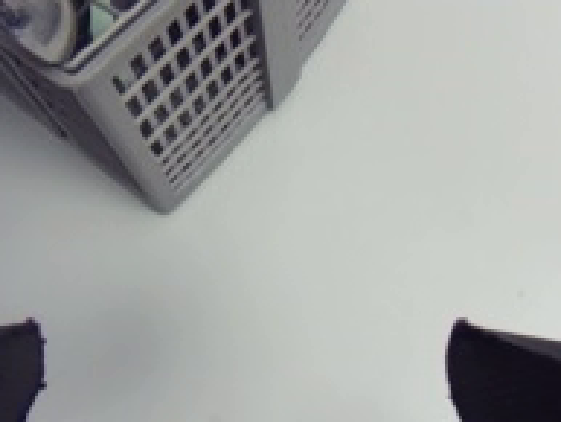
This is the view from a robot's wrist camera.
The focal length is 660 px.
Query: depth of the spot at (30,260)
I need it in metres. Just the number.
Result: 0.267
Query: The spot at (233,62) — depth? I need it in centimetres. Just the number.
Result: 22.6
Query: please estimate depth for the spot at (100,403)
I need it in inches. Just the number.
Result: 9.7
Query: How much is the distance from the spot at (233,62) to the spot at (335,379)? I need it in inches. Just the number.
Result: 4.8
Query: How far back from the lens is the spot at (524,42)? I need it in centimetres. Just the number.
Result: 28.6
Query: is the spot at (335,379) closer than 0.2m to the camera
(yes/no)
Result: No
